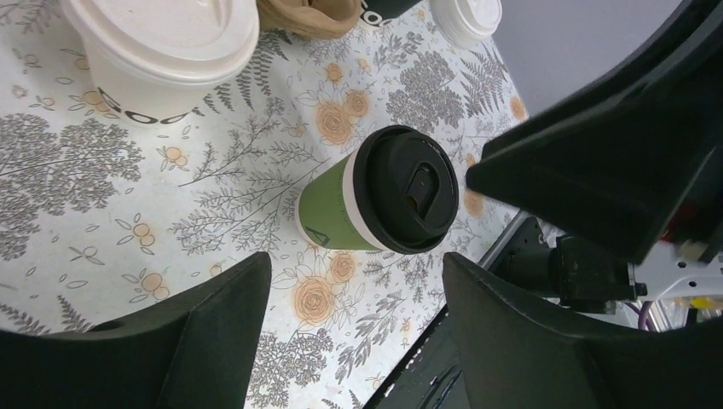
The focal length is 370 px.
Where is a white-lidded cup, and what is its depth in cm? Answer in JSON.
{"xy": [169, 47], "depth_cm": 16.9}
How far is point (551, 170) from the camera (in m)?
0.16
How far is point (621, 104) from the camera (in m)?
0.13
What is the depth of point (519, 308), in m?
0.09
